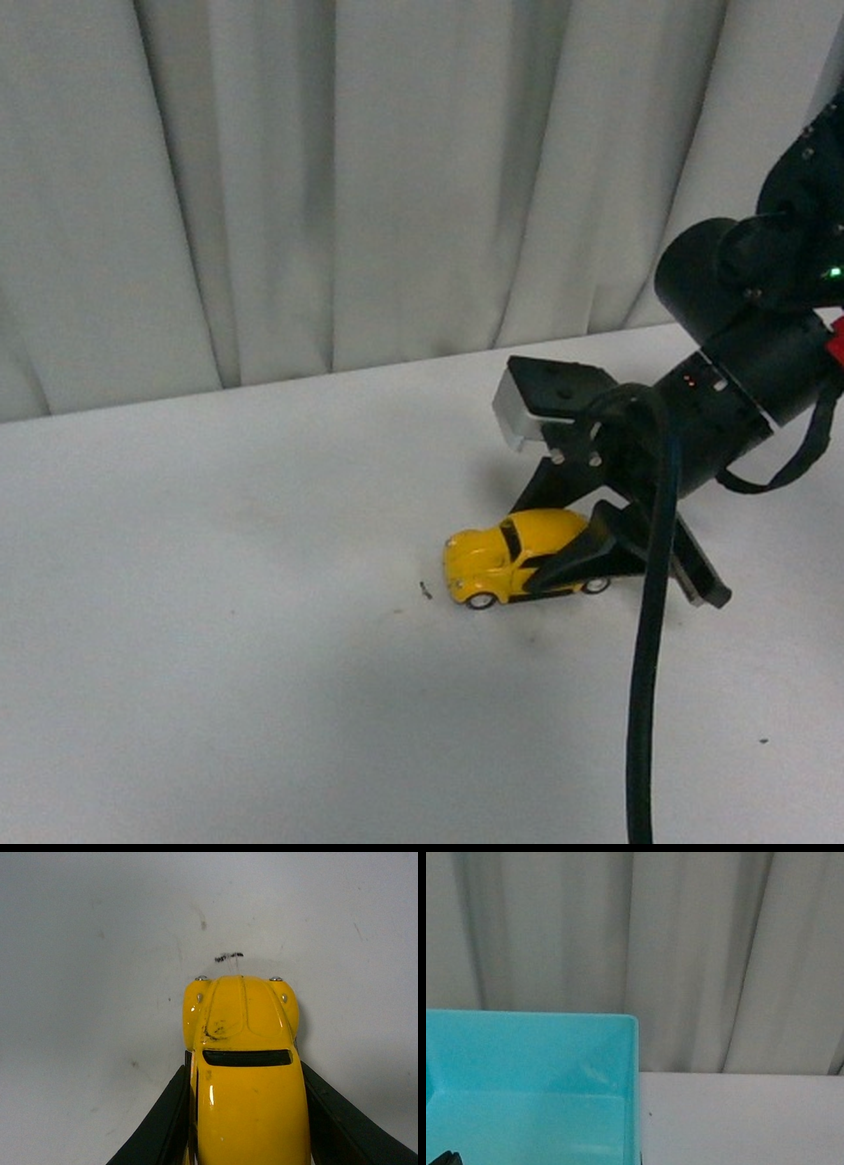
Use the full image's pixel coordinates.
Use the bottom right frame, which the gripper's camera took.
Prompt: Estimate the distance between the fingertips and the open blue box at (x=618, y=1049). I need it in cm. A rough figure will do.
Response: 42

